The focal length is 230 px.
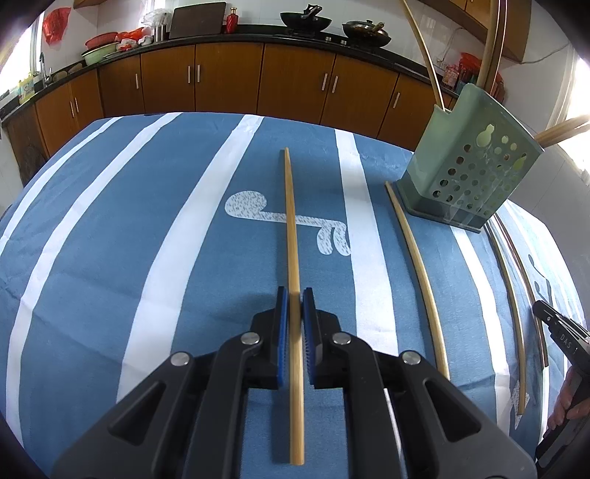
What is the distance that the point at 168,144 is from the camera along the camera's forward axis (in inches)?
8.22

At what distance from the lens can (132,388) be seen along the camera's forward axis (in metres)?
0.075

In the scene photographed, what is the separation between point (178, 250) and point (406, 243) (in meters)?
0.173

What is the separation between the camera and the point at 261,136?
24.1 cm

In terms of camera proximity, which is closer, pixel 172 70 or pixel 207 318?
pixel 207 318

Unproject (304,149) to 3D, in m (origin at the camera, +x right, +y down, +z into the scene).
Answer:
(0.011, -0.101, 0.238)

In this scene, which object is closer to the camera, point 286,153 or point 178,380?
point 178,380

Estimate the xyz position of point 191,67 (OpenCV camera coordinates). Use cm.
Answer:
(-54.9, -92.6, 85.7)

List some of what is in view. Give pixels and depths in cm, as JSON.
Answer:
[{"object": "green perforated utensil holder", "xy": [468, 170], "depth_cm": 15.1}, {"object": "long bamboo chopstick", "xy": [291, 220], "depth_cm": 16.0}, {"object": "blue striped tablecloth", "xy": [147, 228], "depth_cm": 13.8}]

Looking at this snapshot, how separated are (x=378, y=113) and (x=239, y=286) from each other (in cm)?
134.1

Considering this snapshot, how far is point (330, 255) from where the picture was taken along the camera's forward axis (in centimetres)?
15.1

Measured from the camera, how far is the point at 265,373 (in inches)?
2.37

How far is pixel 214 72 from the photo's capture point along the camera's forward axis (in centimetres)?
90.0

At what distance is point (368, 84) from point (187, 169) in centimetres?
121.2

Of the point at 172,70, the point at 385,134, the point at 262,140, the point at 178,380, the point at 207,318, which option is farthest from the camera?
the point at 385,134

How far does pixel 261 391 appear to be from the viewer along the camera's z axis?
9.1cm

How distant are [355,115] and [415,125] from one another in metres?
0.398

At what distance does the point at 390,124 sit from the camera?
114.7 centimetres
